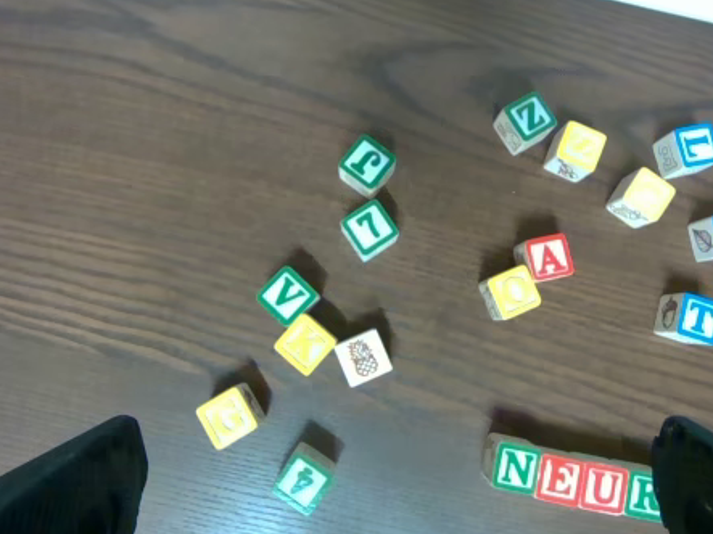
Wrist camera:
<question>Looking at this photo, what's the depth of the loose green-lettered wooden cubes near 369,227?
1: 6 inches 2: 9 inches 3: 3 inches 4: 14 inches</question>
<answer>4</answer>
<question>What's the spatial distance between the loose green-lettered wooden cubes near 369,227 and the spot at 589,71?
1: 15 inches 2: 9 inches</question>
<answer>2</answer>
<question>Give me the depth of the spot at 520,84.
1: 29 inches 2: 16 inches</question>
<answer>2</answer>
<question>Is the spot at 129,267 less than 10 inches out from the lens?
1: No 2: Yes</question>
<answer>1</answer>
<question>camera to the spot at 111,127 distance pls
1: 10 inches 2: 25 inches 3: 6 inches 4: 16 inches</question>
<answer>4</answer>
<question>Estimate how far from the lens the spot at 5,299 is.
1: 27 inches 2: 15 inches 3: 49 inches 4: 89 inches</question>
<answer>2</answer>
